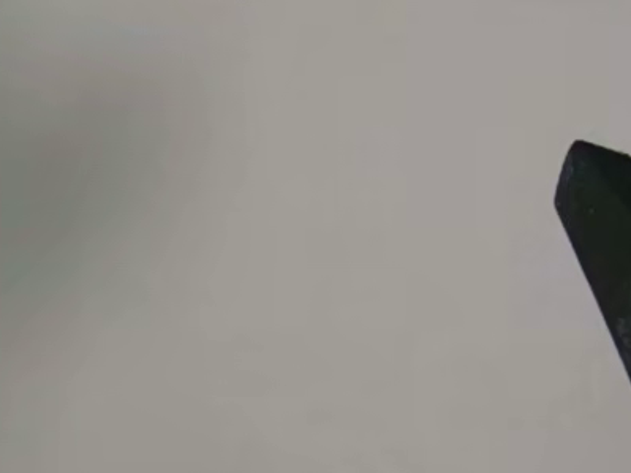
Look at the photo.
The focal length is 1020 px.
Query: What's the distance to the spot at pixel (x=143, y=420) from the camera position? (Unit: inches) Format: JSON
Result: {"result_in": 12.3}
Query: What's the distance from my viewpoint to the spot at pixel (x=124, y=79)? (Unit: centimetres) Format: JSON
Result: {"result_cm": 32.2}
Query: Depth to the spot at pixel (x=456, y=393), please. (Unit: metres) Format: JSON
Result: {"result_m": 0.309}
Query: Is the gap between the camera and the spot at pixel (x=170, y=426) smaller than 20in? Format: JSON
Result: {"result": true}
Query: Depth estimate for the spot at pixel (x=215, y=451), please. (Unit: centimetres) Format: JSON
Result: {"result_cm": 31.1}
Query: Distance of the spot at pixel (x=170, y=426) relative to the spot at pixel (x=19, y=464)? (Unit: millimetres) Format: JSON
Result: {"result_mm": 50}
